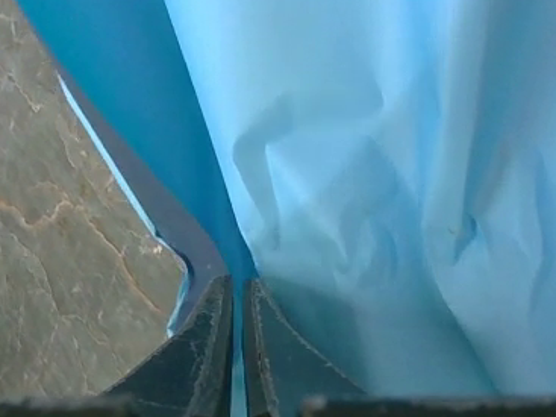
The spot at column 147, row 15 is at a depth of 146 millimeters.
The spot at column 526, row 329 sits 145 millimeters from the camera.
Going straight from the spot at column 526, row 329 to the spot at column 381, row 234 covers 42 millimeters.
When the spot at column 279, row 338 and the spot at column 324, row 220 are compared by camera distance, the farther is the spot at column 324, row 220.
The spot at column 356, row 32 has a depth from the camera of 143 millimeters.
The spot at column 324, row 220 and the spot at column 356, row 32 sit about 46 millimeters from each other.
